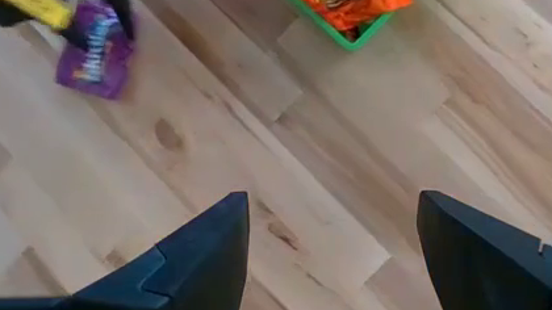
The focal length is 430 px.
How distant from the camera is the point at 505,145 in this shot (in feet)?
1.073

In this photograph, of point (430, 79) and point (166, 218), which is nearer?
point (430, 79)

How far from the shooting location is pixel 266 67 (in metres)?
0.366

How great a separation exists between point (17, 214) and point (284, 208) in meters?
0.242

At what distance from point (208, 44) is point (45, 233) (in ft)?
0.722

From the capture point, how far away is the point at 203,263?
71mm

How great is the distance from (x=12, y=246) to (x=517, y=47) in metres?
0.464

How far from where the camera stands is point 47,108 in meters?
0.400

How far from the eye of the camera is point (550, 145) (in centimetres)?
32.1

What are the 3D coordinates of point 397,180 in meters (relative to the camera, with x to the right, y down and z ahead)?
(0.098, 0.020, 0.340)

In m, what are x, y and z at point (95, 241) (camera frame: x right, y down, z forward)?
(-0.155, 0.074, 0.382)

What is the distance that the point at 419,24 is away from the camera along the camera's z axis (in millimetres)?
345

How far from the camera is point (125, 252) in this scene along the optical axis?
376 millimetres

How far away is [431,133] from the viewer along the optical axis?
13.30 inches

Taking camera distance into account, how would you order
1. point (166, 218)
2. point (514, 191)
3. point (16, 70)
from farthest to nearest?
point (16, 70)
point (166, 218)
point (514, 191)

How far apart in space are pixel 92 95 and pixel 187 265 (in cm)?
36.3

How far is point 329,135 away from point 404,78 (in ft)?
0.256

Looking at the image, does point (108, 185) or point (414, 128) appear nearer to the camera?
point (414, 128)

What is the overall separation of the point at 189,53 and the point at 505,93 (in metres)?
0.267

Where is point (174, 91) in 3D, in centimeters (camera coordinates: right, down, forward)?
(-8.8, -5.6, 37.9)

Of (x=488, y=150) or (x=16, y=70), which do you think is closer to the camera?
(x=488, y=150)

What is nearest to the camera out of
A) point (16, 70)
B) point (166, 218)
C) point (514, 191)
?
point (514, 191)

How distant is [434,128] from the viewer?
13.30 inches
